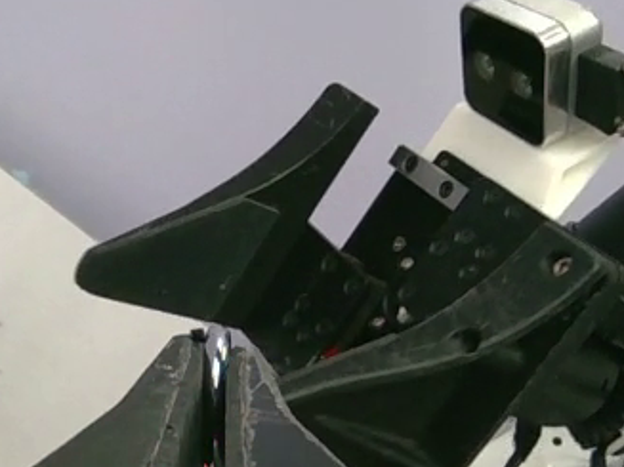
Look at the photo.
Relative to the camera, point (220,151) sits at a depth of 0.871 meters.
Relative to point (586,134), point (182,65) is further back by 0.572 meters.
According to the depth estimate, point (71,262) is 0.857 meters from the camera.
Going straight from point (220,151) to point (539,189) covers 0.628 meters.
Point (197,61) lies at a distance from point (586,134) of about 0.618 meters.
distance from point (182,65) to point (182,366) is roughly 0.752 meters
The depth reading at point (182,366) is 0.125 meters.
